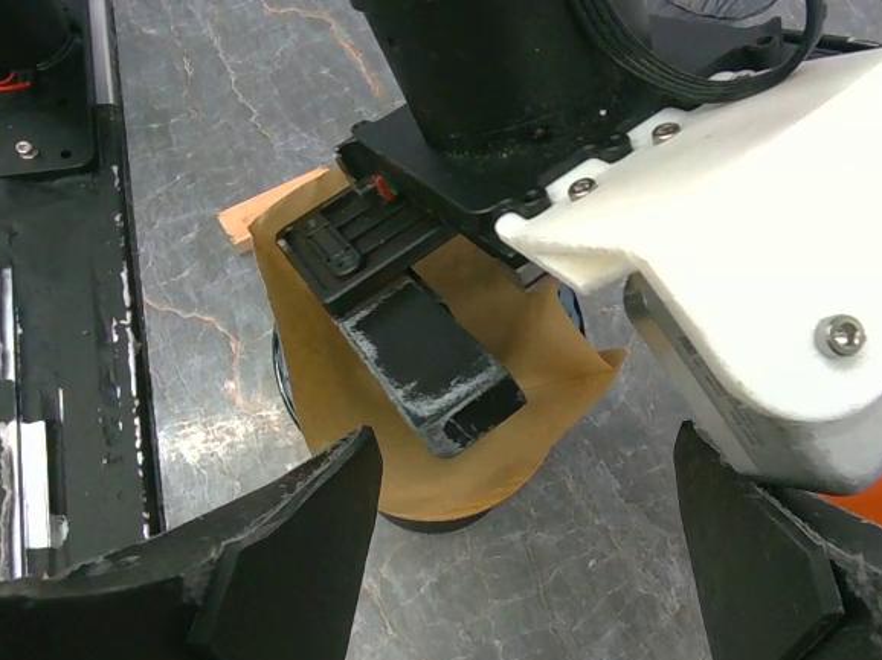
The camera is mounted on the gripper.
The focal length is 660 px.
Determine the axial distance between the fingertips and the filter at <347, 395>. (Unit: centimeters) Something like 3 centimeters.
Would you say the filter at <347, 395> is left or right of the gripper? From what I can see, left.
